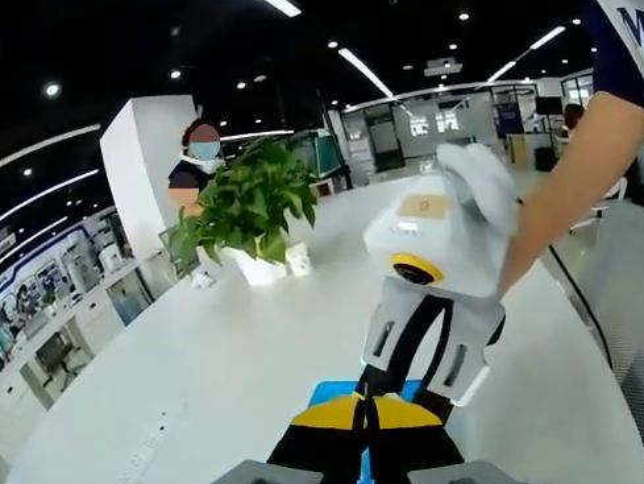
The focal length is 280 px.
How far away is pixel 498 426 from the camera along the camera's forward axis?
175 mm

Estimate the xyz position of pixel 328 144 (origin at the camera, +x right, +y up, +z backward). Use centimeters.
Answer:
(2.9, 64.8, -176.8)

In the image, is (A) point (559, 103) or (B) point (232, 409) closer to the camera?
(B) point (232, 409)

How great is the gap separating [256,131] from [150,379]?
16.421 ft

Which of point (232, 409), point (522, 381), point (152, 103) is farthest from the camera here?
point (152, 103)

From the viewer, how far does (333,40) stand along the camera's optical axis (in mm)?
3046

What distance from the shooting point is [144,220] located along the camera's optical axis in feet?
8.92

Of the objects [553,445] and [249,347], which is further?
[249,347]

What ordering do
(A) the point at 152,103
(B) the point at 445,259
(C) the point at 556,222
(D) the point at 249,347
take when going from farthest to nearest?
(A) the point at 152,103 > (D) the point at 249,347 > (C) the point at 556,222 > (B) the point at 445,259

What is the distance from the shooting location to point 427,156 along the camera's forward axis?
16.685ft

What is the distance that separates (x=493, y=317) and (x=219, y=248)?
2.067ft

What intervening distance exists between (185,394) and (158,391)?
83 mm

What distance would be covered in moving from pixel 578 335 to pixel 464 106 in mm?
5695

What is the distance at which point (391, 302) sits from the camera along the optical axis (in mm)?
182

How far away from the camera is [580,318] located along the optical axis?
0.23 m

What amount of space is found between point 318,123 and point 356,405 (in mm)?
1928

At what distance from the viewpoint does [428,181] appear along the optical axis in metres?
0.13

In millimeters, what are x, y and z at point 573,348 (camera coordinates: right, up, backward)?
(288, -118, -203)

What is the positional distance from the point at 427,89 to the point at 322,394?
18.993ft

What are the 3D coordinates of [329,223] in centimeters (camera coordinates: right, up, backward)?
(3.0, 7.2, -108.4)

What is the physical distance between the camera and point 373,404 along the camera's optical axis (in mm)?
100

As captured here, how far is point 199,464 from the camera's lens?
9.08 inches

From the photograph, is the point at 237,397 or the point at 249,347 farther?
the point at 249,347
